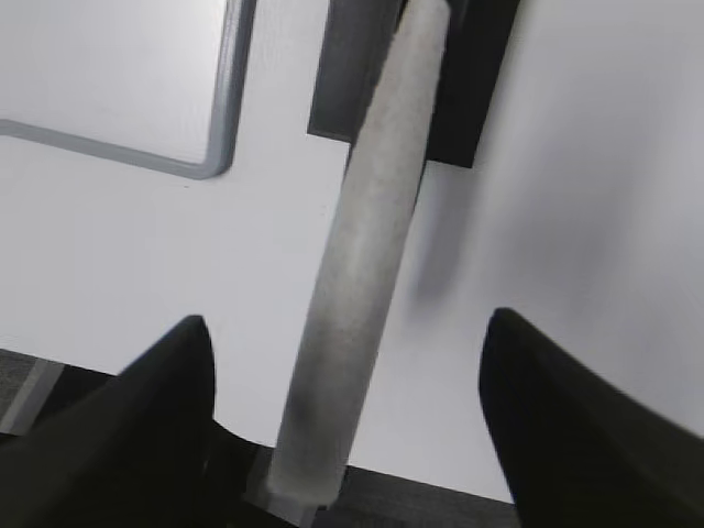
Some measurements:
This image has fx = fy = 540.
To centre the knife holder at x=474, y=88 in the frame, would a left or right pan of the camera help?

Right.

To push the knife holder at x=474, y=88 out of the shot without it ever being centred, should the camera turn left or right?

Left.

